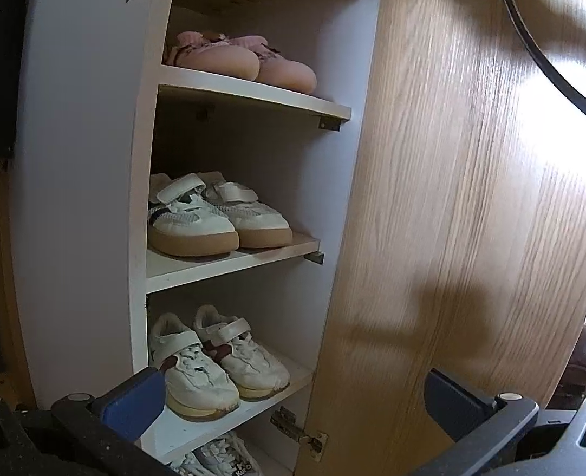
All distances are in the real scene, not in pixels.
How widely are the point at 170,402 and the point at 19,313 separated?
40.9 cm

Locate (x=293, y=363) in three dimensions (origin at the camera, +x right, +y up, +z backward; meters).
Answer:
(0.000, -0.174, -0.546)

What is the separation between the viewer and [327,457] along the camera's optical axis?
53.7cm

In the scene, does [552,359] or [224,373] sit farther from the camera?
[224,373]

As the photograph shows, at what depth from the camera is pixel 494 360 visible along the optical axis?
383 mm

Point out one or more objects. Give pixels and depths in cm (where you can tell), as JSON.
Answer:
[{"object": "wooden cabinet door", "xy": [478, 184], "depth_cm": 37.4}, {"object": "black cable", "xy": [570, 92]}]

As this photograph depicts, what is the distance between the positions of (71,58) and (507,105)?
1.371 ft

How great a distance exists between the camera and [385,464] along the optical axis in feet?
1.574

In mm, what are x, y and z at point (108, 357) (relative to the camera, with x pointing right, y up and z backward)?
(-166, -104, -324)

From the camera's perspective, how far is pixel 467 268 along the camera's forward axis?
393 mm

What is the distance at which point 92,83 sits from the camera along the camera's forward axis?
28.2 cm

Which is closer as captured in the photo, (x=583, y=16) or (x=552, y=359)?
(x=583, y=16)

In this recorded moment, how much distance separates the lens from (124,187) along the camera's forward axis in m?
0.259

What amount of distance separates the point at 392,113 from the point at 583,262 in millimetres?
252

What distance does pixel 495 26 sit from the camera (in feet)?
1.088

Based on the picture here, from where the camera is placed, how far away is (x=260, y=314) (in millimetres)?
578

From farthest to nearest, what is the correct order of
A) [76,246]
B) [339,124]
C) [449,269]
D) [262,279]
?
[262,279]
[339,124]
[449,269]
[76,246]

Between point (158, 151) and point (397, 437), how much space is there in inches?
23.42
